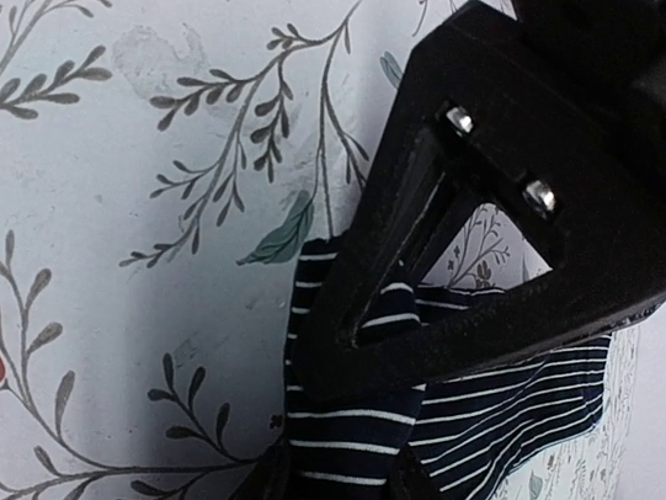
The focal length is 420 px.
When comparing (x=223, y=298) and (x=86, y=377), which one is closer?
(x=86, y=377)

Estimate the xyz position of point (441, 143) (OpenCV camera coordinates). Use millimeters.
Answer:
(22, -21, 81)

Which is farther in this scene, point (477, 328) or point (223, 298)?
point (223, 298)

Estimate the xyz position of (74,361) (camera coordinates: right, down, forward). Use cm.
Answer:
(-5.1, 2.2, 7.0)

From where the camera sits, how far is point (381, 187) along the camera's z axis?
8.2 centimetres

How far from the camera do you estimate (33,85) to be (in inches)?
2.56

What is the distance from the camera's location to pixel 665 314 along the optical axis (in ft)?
1.353

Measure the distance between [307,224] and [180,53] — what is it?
54 millimetres

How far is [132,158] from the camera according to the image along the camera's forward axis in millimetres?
80

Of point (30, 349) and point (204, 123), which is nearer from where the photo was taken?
point (30, 349)

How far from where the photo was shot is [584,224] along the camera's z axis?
5.3cm

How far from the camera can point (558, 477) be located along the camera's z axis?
0.236m

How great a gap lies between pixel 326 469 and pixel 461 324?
41 millimetres

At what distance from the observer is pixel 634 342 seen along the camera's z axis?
418 mm

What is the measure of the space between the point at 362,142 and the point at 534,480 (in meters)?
0.223

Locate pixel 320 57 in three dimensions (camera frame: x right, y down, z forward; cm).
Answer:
(-0.4, -5.6, 11.4)

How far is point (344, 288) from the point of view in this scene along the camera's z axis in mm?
87

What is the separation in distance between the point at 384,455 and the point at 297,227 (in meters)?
0.059

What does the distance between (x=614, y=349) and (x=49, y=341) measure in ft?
1.413

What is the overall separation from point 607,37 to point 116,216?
3.53 inches

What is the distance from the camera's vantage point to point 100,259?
0.075m
